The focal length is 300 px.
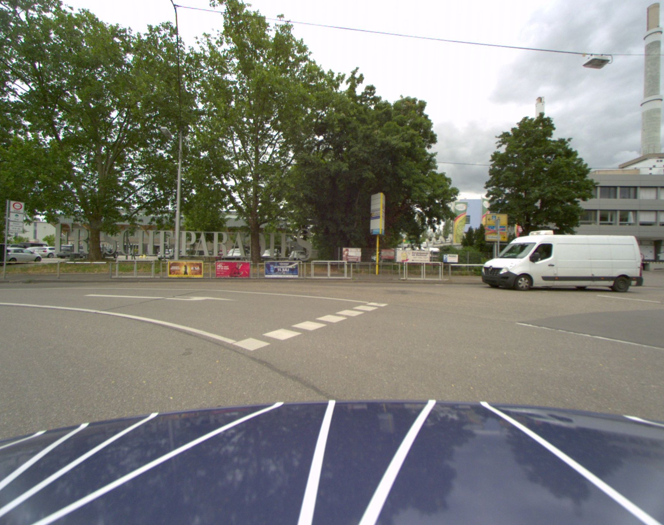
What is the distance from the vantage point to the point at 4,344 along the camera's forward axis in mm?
5093

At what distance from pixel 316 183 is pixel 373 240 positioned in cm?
675

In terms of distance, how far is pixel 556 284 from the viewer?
11964 mm

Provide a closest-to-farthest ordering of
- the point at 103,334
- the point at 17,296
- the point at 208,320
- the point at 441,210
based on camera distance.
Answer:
the point at 103,334 → the point at 208,320 → the point at 17,296 → the point at 441,210

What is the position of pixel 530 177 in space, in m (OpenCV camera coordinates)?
(15.27, -6.54, 22.45)

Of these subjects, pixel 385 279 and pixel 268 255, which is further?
pixel 268 255

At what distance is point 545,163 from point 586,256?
10.7 m

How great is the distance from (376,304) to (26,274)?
21.7 metres

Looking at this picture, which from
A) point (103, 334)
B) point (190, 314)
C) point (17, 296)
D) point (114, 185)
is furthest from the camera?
point (114, 185)

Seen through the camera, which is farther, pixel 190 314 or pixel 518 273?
pixel 518 273

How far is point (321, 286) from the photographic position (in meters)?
14.2

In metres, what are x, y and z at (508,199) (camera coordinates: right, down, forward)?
(12.69, -4.54, 21.08)

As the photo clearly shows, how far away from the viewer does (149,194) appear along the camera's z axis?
2440 cm

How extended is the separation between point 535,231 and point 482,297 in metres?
15.6

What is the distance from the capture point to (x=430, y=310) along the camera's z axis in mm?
8044

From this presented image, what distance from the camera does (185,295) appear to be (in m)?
10.3

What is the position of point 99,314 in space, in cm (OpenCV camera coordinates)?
(-559, 124, 717)

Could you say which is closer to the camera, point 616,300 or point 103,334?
point 103,334

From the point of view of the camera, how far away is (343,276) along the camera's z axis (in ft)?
60.4

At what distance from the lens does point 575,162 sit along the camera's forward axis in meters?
18.9

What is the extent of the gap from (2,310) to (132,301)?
2781 mm

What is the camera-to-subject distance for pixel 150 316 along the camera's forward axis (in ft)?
23.3

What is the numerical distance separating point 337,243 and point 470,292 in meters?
11.7
